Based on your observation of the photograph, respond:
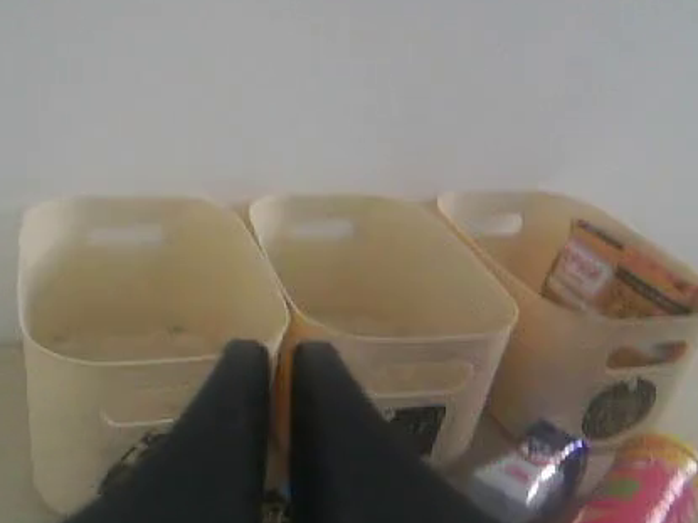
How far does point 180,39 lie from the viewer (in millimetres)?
633

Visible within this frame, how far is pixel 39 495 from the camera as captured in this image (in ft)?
1.87

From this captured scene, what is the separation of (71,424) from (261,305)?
0.530ft

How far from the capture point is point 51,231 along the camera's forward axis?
2.172 ft

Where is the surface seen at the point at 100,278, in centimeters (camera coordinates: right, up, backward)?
(-21.9, -1.5, -71.8)

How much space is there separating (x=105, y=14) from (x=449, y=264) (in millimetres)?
346

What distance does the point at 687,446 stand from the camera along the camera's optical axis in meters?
0.63

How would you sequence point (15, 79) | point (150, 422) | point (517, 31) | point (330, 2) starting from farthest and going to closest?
1. point (517, 31)
2. point (330, 2)
3. point (15, 79)
4. point (150, 422)

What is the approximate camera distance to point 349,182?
768 mm

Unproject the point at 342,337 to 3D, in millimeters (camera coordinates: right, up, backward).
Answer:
(-5, -49, -546)

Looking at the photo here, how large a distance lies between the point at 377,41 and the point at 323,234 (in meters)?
0.19

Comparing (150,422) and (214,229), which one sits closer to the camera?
(150,422)

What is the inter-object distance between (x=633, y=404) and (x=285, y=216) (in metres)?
0.33

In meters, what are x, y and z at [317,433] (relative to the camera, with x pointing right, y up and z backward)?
(-0.003, -0.018, -0.090)

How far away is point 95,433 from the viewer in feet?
1.68

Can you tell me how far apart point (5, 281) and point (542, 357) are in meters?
0.45

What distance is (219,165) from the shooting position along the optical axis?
0.71 metres

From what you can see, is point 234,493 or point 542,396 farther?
point 542,396

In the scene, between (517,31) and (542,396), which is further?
(517,31)

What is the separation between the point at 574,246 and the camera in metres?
0.83

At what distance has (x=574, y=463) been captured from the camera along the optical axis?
2.089 ft

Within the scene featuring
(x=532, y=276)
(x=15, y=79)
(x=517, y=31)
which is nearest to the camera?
(x=15, y=79)

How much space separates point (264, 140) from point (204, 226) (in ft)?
0.30
